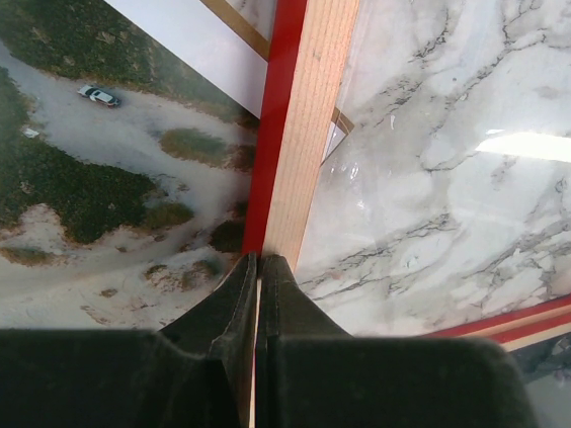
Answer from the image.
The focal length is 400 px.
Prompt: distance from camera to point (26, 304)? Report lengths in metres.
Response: 0.139m

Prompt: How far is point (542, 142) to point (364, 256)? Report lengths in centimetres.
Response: 11.3cm

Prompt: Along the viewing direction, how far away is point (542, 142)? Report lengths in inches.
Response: 8.3in

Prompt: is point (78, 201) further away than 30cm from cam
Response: no

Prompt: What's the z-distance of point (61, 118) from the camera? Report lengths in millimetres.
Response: 111mm

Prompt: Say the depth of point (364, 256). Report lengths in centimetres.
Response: 20.6cm

